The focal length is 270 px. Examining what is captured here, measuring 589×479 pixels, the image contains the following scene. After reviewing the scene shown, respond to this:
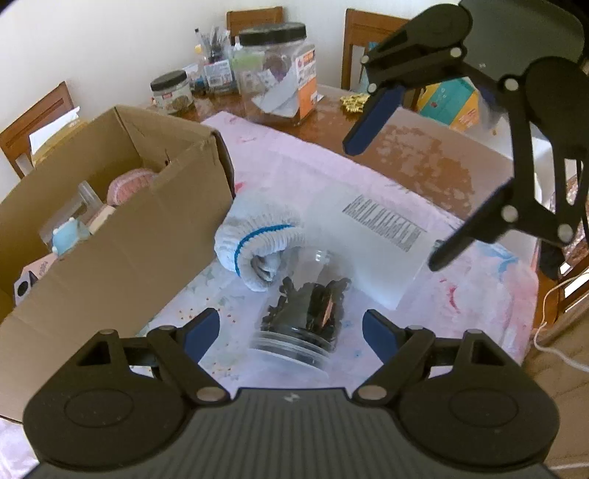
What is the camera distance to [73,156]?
0.240m

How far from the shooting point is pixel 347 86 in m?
0.948

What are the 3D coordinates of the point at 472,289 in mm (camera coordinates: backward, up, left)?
(-193, -34, -153)

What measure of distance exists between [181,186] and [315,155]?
7.55 inches

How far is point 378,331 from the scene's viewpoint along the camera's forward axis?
0.118m

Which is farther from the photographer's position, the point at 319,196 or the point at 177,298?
the point at 177,298

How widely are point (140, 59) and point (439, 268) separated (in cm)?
140.3

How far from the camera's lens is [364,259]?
173 mm

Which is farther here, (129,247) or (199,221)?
(199,221)

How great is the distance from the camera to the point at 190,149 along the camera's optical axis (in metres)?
0.158

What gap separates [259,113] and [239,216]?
9.34 inches

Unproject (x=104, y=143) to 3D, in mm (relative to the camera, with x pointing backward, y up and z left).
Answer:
(-267, 131, 234)

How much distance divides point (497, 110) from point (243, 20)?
4.643 ft

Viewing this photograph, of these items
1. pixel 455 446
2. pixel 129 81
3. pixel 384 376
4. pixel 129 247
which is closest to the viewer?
pixel 455 446

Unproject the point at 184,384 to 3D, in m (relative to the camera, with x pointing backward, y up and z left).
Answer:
(-0.062, -0.036, 0.028)

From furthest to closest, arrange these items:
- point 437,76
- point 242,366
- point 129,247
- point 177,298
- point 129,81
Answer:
point 129,81
point 177,298
point 242,366
point 129,247
point 437,76

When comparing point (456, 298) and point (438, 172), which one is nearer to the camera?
point (456, 298)

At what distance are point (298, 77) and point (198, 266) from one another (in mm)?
269

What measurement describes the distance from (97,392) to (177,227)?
0.467 feet

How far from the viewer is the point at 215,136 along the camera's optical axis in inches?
6.76

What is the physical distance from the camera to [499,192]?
91 mm

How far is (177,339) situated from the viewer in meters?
0.098

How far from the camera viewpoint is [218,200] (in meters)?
0.200
